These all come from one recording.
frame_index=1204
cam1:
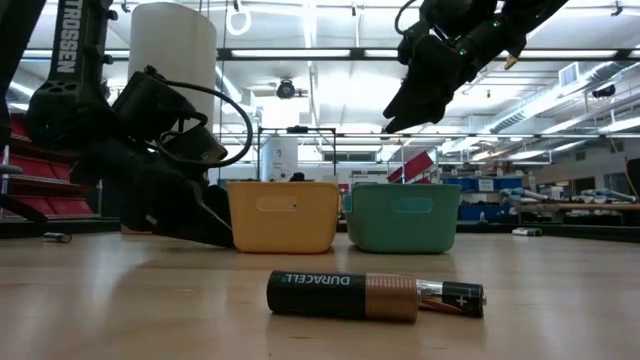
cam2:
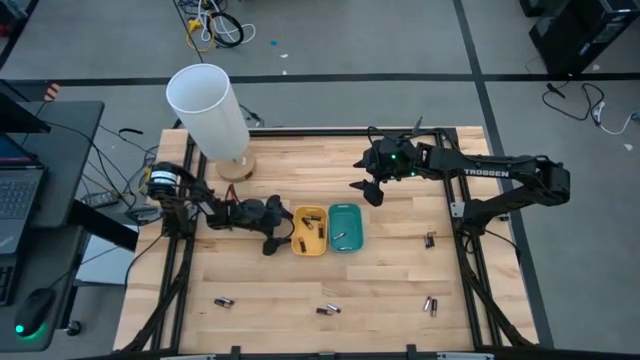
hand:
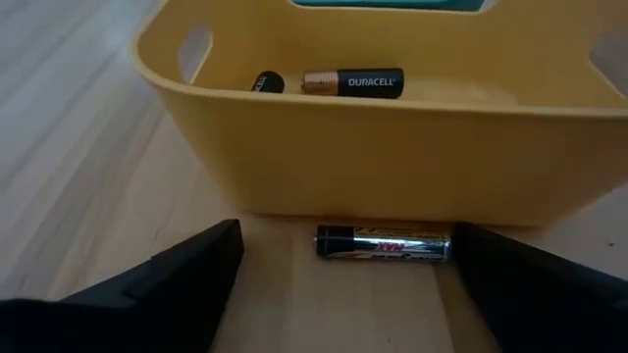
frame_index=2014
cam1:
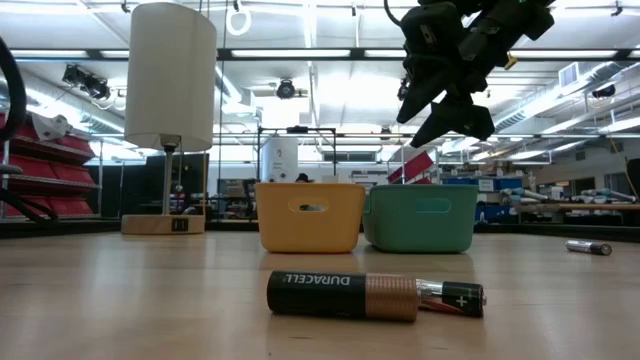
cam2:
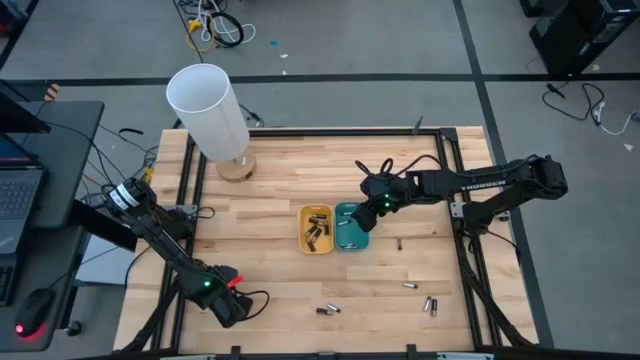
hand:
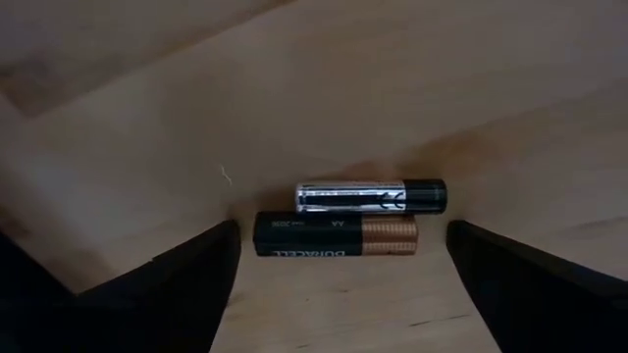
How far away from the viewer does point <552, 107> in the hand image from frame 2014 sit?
~7.7 cm

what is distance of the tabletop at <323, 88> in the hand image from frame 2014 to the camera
~7.7 cm

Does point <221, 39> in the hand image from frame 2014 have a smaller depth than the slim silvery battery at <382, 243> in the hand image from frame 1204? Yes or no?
Yes

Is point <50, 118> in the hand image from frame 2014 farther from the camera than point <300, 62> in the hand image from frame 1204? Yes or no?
No

